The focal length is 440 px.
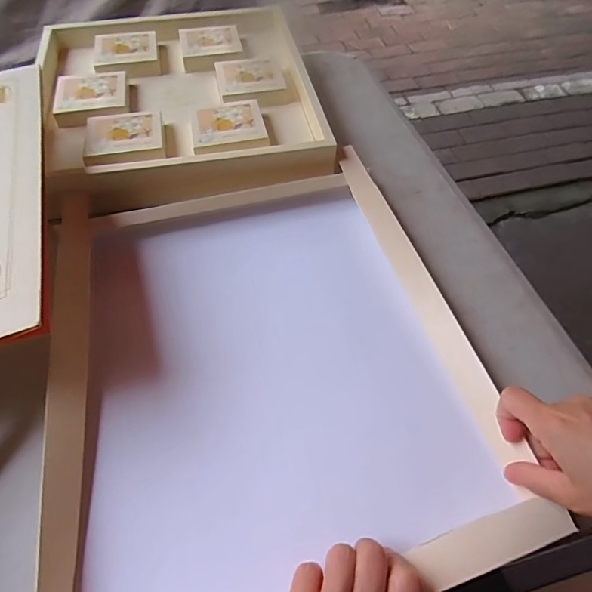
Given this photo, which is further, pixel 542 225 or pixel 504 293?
pixel 542 225

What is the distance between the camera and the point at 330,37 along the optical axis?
2.441 metres

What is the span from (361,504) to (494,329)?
8.04 inches

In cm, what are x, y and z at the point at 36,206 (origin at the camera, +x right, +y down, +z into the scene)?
(-20.8, -7.2, 35.6)

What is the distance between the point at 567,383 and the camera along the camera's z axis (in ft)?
1.302

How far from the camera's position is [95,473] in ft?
1.128

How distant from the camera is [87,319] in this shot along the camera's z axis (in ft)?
1.316

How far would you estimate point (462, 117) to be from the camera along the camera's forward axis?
199.8 centimetres

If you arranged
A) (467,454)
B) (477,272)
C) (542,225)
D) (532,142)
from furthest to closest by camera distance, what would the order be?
(532,142) > (542,225) > (477,272) > (467,454)

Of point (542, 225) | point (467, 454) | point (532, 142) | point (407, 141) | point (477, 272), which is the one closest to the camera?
point (467, 454)

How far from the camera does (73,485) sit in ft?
1.072

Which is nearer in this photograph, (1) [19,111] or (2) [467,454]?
(2) [467,454]

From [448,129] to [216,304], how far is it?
1893mm

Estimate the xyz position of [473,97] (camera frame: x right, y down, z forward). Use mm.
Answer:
(839, -940, 2100)

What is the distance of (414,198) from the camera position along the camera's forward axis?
0.525 metres

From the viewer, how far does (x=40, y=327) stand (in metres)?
0.296

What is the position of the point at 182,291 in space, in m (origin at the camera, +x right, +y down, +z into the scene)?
(-0.114, -0.005, 0.443)

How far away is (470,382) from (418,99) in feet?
6.666

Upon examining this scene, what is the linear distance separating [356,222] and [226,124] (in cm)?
19.8

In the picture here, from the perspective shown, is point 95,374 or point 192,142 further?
point 192,142

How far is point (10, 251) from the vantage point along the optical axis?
332 millimetres

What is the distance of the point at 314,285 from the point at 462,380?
16.9cm

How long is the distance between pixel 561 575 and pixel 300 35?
2622 millimetres
